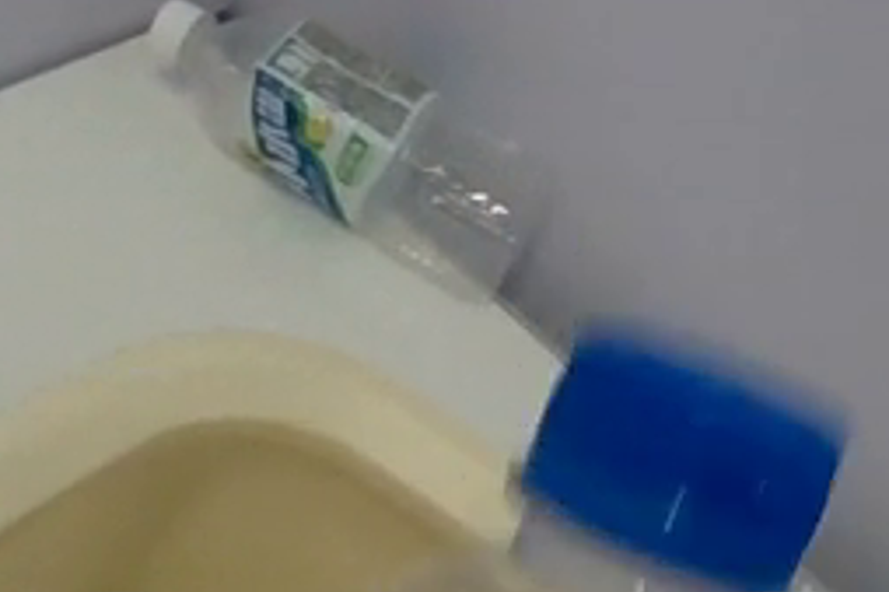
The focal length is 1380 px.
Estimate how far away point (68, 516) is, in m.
0.241
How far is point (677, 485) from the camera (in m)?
0.139
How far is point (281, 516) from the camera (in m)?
0.283
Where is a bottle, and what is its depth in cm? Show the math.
Position in the image: (334, 120)
Edge pixels: (157, 14), (527, 242)
Span in the image = sqrt((527 - 157)^2 + (242 - 14)^2) = 435 px
Actual span: about 19.9 cm
Depth = focal length * actual span / span in the image = 1380 * 19.9 / 435 = 63.1 cm
